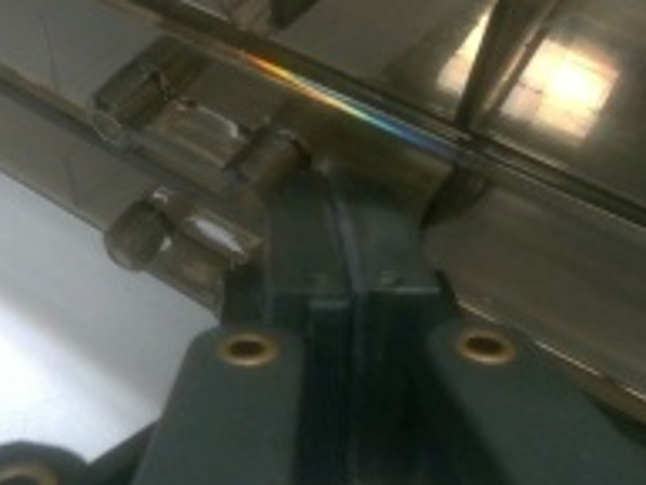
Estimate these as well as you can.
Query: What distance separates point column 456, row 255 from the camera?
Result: It's roughly 9 centimeters from the lens.
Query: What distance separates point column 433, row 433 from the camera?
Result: It's roughly 7 centimeters from the lens.
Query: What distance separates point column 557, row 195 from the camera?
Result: It's roughly 9 centimeters from the lens.
